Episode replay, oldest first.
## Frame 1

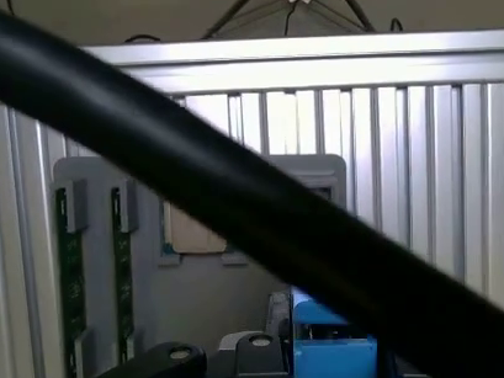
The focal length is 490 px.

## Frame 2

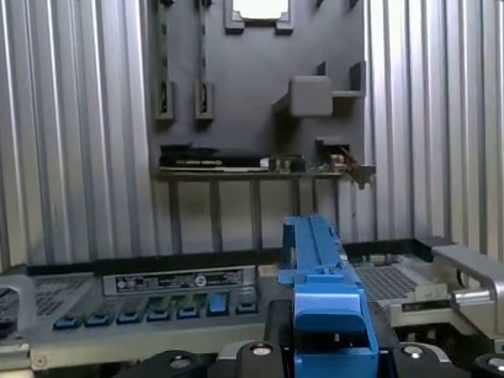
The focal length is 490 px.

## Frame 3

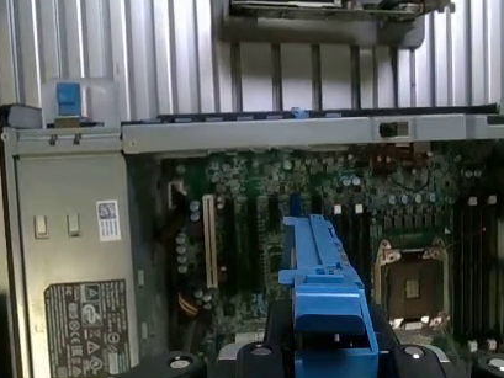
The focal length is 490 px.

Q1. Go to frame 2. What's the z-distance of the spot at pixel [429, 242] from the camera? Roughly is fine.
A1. From the lens, the spot at pixel [429, 242] is about 47cm away.

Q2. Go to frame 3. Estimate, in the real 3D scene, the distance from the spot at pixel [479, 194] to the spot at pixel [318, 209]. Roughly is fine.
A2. Between the spot at pixel [479, 194] and the spot at pixel [318, 209], the distance is 17cm.

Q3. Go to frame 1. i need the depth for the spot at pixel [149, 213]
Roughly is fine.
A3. The spot at pixel [149, 213] sits 35cm from the camera.

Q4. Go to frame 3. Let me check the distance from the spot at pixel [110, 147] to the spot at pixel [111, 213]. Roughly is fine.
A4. As the crow flies, the spot at pixel [110, 147] to the spot at pixel [111, 213] is 4cm.

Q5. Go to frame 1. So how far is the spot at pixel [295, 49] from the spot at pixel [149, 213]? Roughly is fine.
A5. Measured in 3D, the distance from the spot at pixel [295, 49] to the spot at pixel [149, 213] is 16cm.

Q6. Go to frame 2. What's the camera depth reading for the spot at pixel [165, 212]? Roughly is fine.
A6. The camera sees the spot at pixel [165, 212] at a depth of 48cm.

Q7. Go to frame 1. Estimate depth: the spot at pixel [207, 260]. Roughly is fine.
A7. The spot at pixel [207, 260] appears at a camera distance of 35cm.

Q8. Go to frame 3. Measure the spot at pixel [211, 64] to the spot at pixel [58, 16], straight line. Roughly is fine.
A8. The spot at pixel [211, 64] and the spot at pixel [58, 16] sit about 15cm from each other.

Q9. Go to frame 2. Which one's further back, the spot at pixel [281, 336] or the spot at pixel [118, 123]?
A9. Out of the spot at pixel [281, 336] and the spot at pixel [118, 123], the one further from the camera is the spot at pixel [118, 123].

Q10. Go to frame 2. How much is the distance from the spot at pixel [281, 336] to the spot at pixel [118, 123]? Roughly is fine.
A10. The distance from the spot at pixel [281, 336] to the spot at pixel [118, 123] is 38cm.

